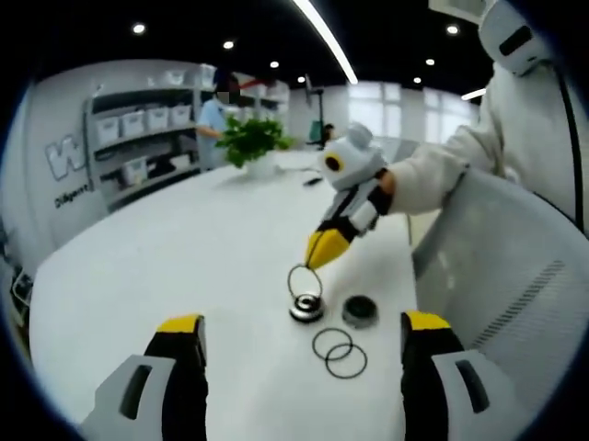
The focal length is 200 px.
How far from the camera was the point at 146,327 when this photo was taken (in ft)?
0.601

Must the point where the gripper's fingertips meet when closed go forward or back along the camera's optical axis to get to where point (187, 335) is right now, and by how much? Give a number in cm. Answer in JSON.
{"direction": "back", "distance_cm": 4.3}

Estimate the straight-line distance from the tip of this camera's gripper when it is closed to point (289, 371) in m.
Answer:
0.098

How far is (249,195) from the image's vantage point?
0.664 meters

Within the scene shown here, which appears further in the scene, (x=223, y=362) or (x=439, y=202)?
(x=439, y=202)

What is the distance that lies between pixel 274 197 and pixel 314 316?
467 millimetres

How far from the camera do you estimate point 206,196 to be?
2.331ft

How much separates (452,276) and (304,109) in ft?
17.069

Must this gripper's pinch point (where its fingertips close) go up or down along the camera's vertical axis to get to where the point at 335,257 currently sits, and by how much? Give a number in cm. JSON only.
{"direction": "up", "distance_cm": 2.4}

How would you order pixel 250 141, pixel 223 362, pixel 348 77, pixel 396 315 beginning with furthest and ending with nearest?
pixel 348 77
pixel 250 141
pixel 396 315
pixel 223 362

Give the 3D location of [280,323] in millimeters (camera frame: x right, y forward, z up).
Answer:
(-23, 213, -117)

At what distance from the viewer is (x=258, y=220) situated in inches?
18.88

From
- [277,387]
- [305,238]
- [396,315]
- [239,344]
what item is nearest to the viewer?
[277,387]

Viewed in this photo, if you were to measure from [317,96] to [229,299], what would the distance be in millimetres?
5110

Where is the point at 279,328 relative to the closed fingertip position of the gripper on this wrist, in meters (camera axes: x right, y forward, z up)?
(-0.027, 0.092, -0.062)

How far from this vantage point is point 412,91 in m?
3.394

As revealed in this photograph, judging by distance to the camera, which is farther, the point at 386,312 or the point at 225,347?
the point at 386,312

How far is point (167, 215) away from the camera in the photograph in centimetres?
55.7

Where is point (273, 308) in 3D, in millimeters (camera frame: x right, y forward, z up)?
(-33, 236, -107)

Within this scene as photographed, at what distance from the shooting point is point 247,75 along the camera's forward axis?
3029 millimetres

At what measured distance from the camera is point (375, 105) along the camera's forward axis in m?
3.918

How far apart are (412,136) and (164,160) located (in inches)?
197.97

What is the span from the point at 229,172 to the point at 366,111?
14.273ft

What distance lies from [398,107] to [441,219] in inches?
196.31

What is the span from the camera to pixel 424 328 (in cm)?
7.8

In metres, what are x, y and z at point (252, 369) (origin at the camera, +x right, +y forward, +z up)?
(-0.048, 0.157, -0.148)
